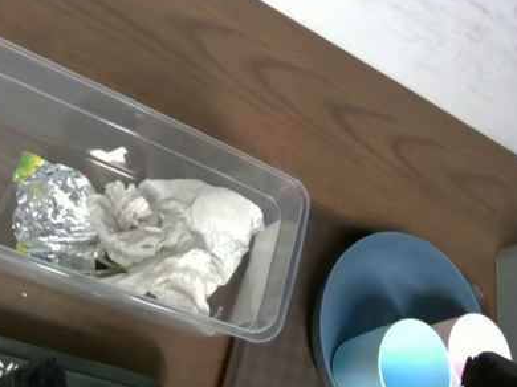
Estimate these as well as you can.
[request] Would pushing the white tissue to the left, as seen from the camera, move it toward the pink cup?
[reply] No.
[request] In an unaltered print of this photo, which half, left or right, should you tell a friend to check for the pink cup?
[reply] Right.
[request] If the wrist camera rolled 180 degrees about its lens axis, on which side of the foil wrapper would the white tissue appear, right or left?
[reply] Left.
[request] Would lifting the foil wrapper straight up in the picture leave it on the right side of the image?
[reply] No.
